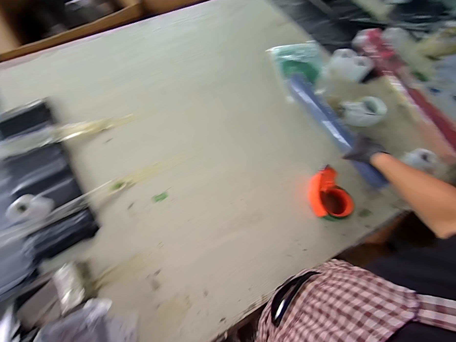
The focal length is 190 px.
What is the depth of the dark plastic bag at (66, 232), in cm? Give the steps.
Edge pixels: (25, 254), (96, 219)
True size: about 21.7 cm
Size in the image = sqrt((96 - 25)^2 + (254 - 219)^2) = 79 px
Distance = focal length * true size / size in the image = 190 * 21.7 / 79 = 52.2 cm
